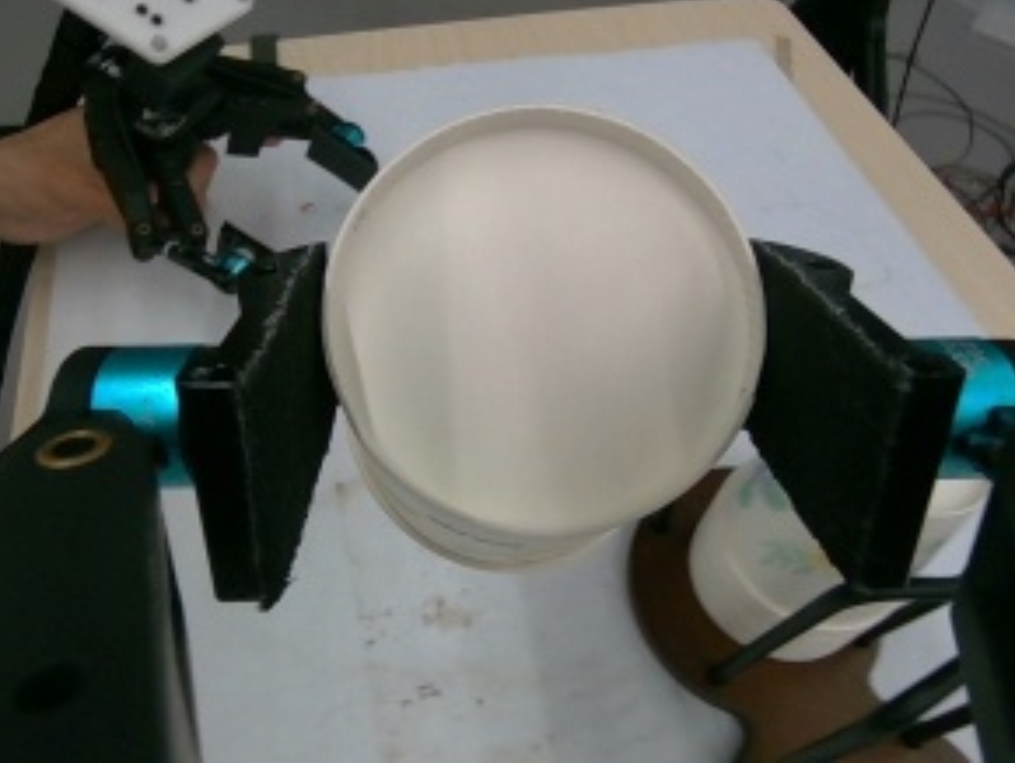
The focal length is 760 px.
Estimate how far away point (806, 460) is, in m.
0.095
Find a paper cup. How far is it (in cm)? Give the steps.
Location: (540, 344)
Edge pixels: (474, 115), (612, 527)
Size in the image = √((612 - 474)² + (527 - 115)²) = 434 px
True size ≈ 5.8 cm
Distance = focal length · true size / size in the image = 760 · 5.8 / 434 = 10.2 cm
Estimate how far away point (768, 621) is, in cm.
28.0
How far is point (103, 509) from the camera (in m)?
0.064
